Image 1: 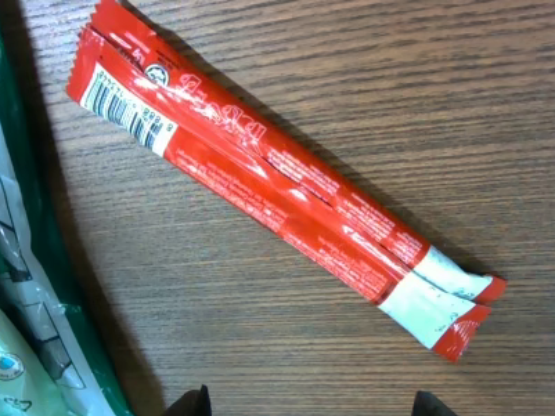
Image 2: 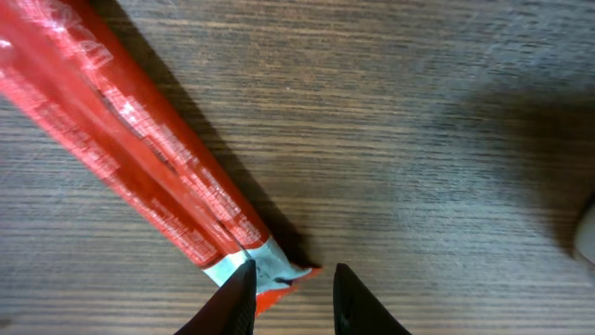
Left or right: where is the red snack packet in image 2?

left

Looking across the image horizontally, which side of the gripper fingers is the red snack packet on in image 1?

left

